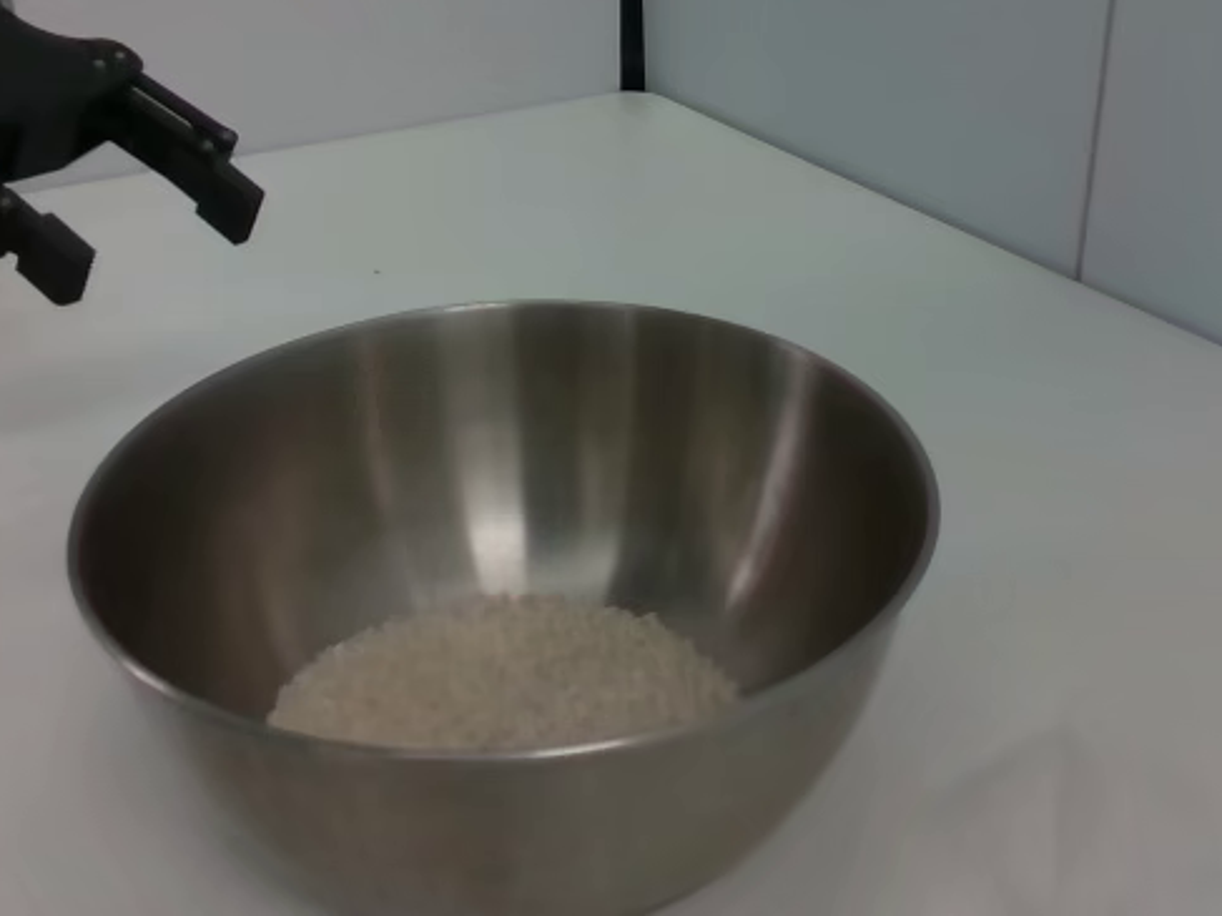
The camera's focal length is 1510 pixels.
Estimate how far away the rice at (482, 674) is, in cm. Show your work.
Actual span ≈ 12.4 cm
Opposite edges: (290, 682), (711, 665)
Span in the image = √((711 − 290)² + (682 − 665)²) = 421 px
Depth = focal length × actual span ÷ span in the image = 1510 × 12.4 ÷ 421 = 44.5 cm
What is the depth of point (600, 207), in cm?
83.4
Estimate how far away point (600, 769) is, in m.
0.313
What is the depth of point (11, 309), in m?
0.705
